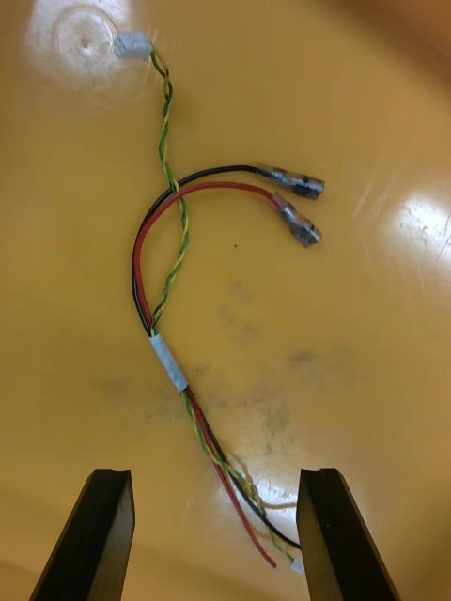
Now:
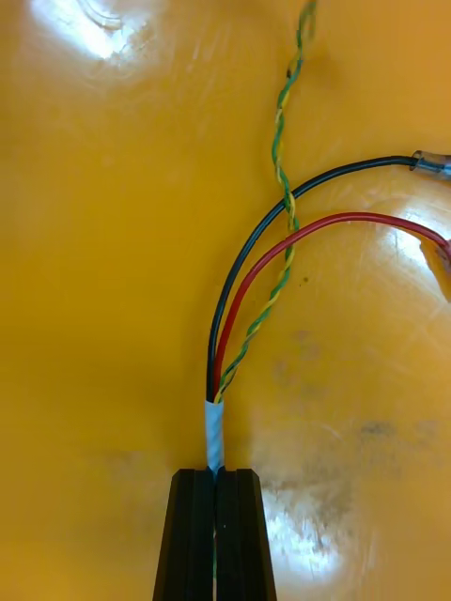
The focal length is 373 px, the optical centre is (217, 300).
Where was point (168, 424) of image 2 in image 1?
[146, 360]
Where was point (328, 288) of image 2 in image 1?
[252, 252]
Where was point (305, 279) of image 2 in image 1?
[235, 245]
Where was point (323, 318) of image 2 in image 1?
[251, 274]
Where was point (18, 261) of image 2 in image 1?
[31, 246]
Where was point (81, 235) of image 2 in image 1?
[73, 224]
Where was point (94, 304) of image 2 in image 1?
[86, 273]
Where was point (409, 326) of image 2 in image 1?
[316, 276]
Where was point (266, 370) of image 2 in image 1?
[214, 315]
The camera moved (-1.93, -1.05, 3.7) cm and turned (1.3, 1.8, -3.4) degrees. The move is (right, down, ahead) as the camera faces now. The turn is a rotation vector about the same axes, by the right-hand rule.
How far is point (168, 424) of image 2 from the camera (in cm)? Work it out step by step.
In image 1: (146, 360)
Lens distortion: small
Corrected for the turn = (146, 360) rotated by (-1.3, -1.8, 3.4) degrees = (130, 364)
Parallax in y = 364 - 424 = -60 px
Pixels from centre = 364 - 300 = 64 px
Depth = (focal length * move down - pixels from centre * move ahead) / parallax = (373 * (-1.05) - 64 * 3.7) / (-60) = (-391.65 - 236.8) / (-60) = -628.45 / (-60) = 10.5 cm
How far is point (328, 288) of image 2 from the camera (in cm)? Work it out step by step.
In image 1: (252, 252)
Lens distortion: small
Corrected for the turn = (252, 252) rotated by (-1.3, -1.8, 3.4) degrees = (243, 262)
Parallax in x = 243 - 328 = -85 px
Pixels from centre = 243 - 217 = 26 px
Depth = (focal length * move right - pixels from centre * move ahead) / parallax = (373 * (-1.93) - 26 * 3.7) / (-85) = (-719.89 - 96.2) / (-85) = -816.09 / (-85) = 9.6 cm
